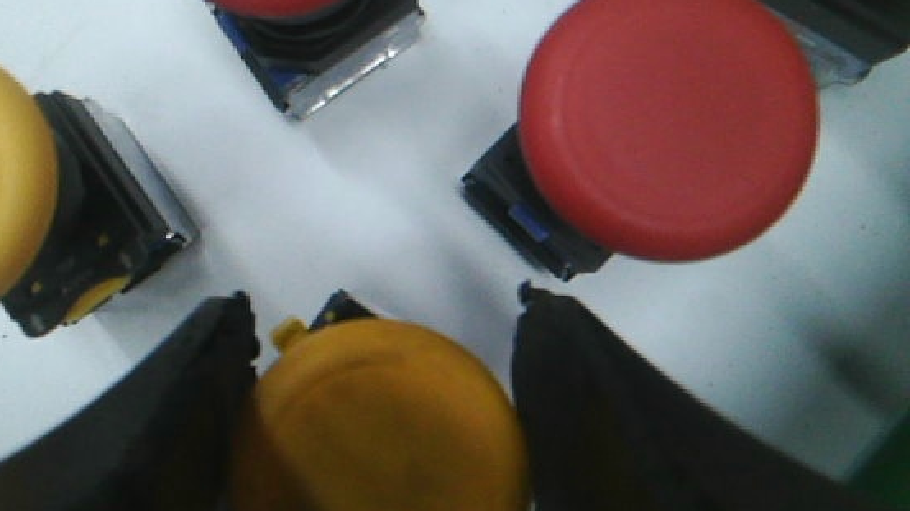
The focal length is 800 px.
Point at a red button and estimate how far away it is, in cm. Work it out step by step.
Location: (671, 101)
Edges: (521, 117), (817, 117)
Apparent span = 817 - 521 = 296 px
Physical span ≈ 3.8 cm
Distance = focal length * physical span / apparent span = 800 * 3.8 / 296 = 10.3 cm
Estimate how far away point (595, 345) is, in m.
0.102
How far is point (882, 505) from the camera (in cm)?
7.1
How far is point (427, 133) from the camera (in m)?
0.180
